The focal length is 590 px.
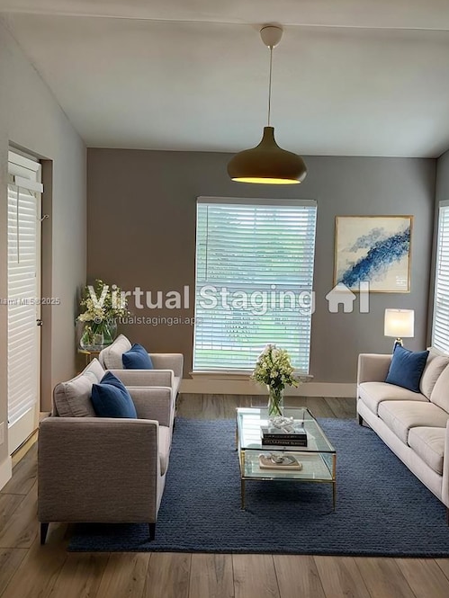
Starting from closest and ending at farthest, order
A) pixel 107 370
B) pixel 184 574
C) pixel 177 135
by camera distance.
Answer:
1. pixel 184 574
2. pixel 107 370
3. pixel 177 135

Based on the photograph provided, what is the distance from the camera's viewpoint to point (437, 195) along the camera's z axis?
6.42 m

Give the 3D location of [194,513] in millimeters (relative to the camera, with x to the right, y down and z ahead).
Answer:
(-187, 1355, 3738)

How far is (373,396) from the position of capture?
5.28 m

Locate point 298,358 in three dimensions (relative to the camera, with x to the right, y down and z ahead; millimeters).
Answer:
(838, 674, 6731)

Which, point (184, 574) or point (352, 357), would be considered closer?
point (184, 574)

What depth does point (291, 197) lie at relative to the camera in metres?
6.53

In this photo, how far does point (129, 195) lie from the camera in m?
6.50

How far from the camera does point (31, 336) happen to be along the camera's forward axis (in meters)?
4.94

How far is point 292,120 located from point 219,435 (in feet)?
9.77

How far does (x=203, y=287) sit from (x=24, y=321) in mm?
2357

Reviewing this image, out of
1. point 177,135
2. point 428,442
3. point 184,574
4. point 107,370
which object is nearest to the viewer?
point 184,574

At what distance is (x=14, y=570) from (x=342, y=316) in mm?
4486

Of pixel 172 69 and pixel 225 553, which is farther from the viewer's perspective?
pixel 172 69

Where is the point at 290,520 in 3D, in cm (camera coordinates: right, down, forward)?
(41, 139, 371)

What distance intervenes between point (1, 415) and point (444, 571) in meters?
2.87

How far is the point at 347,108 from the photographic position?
5236mm

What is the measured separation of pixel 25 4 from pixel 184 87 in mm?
1636

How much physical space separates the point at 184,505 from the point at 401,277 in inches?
152

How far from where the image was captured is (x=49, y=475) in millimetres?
3277

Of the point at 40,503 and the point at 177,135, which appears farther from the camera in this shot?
the point at 177,135

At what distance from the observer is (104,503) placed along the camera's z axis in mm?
3312

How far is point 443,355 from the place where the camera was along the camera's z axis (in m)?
5.37
